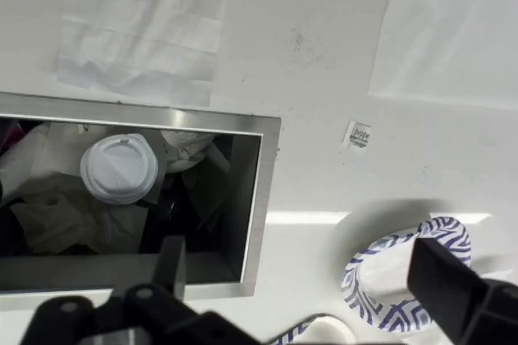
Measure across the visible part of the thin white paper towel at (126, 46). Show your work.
Physical size ≈ 12.5 cm
Edge pixels: (61, 41), (216, 53)
Size in pixels = √((216 − 61)² + (53 − 41)²) = 155 px
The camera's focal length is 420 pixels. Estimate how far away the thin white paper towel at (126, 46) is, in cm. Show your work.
Depth = focal length × physical size / size in pixels = 420 × 12.5 / 155 = 33.9 cm
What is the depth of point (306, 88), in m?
0.396
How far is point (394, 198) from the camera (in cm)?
47.0
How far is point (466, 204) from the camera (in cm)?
50.6
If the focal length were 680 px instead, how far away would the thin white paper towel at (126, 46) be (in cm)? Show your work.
Depth = focal length × physical size / size in pixels = 680 × 12.5 / 155 = 54.8 cm
